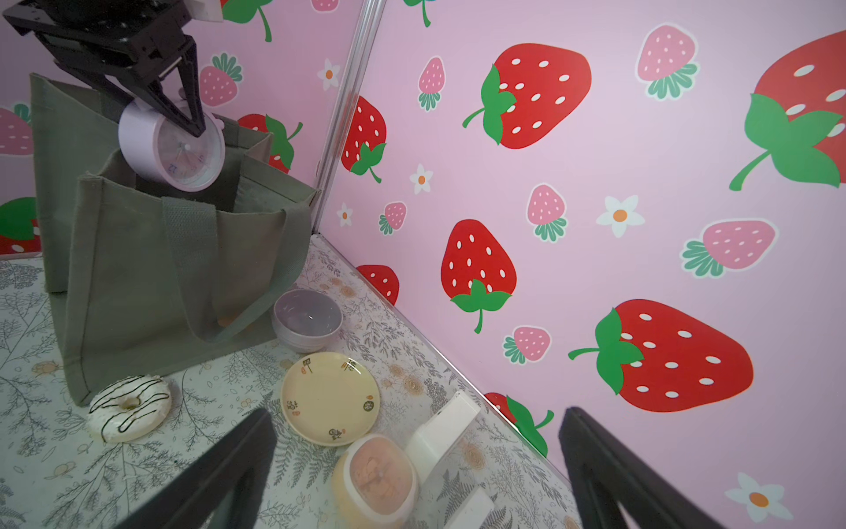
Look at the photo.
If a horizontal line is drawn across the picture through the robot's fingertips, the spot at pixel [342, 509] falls below it.
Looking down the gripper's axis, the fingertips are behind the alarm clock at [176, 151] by 25 centimeters.
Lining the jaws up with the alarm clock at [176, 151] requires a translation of 25 centimeters left and 5 centimeters up.
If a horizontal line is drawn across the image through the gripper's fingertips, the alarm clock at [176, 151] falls above it.
